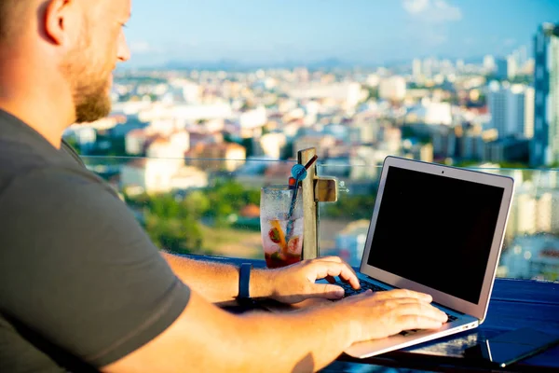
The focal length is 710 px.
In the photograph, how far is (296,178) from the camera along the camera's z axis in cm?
168

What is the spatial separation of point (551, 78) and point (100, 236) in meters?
37.4

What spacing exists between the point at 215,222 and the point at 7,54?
8.17 ft

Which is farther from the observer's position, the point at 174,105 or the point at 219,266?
the point at 174,105

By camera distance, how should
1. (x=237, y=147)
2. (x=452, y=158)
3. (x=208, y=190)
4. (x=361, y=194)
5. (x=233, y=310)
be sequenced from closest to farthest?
(x=233, y=310) → (x=361, y=194) → (x=208, y=190) → (x=237, y=147) → (x=452, y=158)

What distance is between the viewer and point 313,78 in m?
39.3

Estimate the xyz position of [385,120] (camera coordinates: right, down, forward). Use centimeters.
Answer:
(524, -325, 3497)

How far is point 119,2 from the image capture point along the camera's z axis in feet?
3.42

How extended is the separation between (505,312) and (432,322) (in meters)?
0.25

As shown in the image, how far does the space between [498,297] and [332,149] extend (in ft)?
96.0

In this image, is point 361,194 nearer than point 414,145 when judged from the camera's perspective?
Yes

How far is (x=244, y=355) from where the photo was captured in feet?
3.12

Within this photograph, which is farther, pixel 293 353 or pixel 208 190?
pixel 208 190

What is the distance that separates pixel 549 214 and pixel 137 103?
30537 millimetres

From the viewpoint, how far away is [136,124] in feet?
95.0

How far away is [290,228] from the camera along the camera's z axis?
5.24 feet

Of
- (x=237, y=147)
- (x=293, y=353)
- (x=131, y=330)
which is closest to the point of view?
(x=131, y=330)

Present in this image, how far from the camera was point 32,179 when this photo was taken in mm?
812

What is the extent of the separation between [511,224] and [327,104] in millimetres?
36428

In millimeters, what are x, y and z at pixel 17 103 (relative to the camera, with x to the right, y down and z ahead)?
(-342, -107, 920)

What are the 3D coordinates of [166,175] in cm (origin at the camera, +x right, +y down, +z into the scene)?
(-51, -5, 321)

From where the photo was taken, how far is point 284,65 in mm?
38906

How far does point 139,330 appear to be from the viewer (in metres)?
0.83
